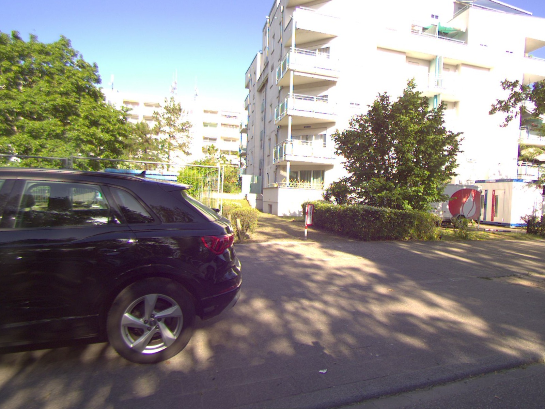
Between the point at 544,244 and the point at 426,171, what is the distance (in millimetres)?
4325

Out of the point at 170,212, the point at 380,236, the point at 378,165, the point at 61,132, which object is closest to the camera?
the point at 170,212

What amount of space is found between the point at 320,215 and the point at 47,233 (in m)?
10.8

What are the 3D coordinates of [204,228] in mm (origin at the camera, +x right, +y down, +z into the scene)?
(-622, 217, 3139)

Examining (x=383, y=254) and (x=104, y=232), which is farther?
(x=383, y=254)

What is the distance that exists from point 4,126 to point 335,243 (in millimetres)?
21714

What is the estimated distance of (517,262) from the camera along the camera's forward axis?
760cm

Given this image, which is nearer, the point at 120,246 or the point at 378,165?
the point at 120,246

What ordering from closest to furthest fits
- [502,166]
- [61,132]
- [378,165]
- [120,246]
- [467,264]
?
[120,246]
[467,264]
[378,165]
[61,132]
[502,166]

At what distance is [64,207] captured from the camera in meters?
3.06

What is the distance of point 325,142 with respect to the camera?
2260 cm

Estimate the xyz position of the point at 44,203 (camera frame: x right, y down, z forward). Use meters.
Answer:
(-2.54, -0.01, 3.89)

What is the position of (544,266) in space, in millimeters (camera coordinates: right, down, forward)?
(6121, 1345, 7189)

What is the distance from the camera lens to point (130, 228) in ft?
9.44

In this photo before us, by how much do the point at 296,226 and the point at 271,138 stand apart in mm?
14938

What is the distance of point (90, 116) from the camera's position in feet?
68.6

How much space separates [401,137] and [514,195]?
12.5 meters

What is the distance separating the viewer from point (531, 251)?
9.15 m

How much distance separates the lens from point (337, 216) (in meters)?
11.4

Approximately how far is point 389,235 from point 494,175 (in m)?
20.6

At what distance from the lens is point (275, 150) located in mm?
22831

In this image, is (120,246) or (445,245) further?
(445,245)

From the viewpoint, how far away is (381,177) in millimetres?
13495
